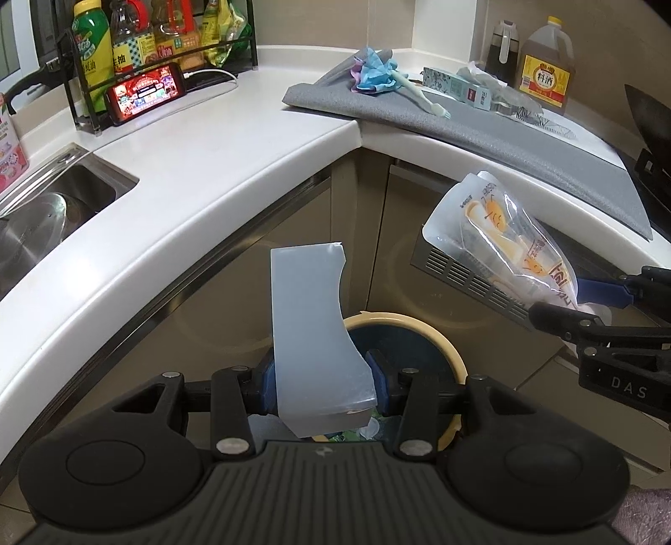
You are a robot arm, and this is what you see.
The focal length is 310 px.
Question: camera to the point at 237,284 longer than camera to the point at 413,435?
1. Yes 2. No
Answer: 1. Yes

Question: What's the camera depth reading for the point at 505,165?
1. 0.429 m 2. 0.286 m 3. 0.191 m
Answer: 2. 0.286 m

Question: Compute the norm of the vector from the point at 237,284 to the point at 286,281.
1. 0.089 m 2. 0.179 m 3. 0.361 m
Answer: 2. 0.179 m

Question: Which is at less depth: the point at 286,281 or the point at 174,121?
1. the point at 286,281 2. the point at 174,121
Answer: 1. the point at 286,281

